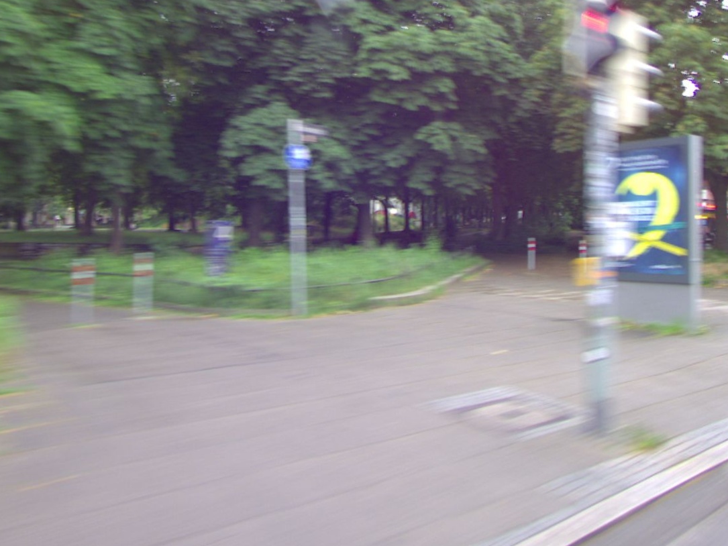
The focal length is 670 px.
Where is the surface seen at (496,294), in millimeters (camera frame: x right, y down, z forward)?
(2585, 391, 13519)

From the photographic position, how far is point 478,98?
23955mm

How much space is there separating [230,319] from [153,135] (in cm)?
1401

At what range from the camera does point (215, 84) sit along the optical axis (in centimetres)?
2316

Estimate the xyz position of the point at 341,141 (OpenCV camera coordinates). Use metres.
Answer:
(-0.77, -4.19, 21.92)

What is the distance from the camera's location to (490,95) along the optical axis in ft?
77.7

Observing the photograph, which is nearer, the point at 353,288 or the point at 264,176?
the point at 353,288

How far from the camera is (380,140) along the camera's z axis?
2278 cm

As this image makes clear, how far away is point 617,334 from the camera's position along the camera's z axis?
344 inches

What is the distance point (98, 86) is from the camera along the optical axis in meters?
16.2

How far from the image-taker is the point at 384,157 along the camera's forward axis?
72.7 feet

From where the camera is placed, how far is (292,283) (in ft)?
38.6

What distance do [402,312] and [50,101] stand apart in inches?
419

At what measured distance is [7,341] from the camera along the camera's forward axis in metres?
6.93

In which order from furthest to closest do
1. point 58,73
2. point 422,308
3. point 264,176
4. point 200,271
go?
point 264,176 > point 58,73 > point 200,271 > point 422,308

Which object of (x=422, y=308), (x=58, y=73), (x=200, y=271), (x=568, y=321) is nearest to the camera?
(x=568, y=321)

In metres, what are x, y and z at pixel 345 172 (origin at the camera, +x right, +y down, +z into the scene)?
(-0.62, -3.12, 21.40)

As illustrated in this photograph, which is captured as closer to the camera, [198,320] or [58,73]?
[198,320]

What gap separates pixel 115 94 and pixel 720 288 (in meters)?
15.3

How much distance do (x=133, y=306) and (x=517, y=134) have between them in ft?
67.2

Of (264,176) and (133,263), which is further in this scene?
(264,176)

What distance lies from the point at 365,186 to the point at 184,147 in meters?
7.10

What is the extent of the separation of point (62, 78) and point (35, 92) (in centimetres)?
207
